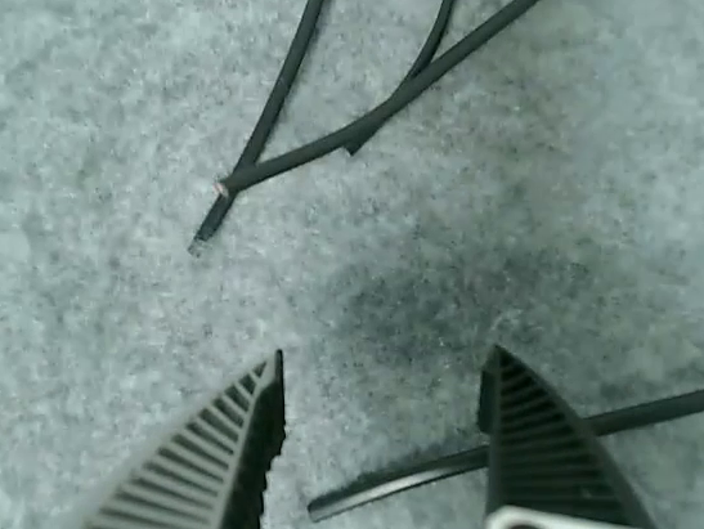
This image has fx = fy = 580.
> The surface at column 627, row 394 — depth? Measure in centimetres.
Estimated at 16.4 cm.
> Depth reading at the surface at column 171, row 367? Measure in centimetres.
I'd estimate 16.3 cm.
> So how far away from us is the surface at column 191, row 76 in this picture? Measure in centimetres.
Looks like 15.7 cm.
> How far from the surface at column 278, row 36 is the surface at column 444, row 44? Measure in centimetres.
I'd say 4.4 cm.
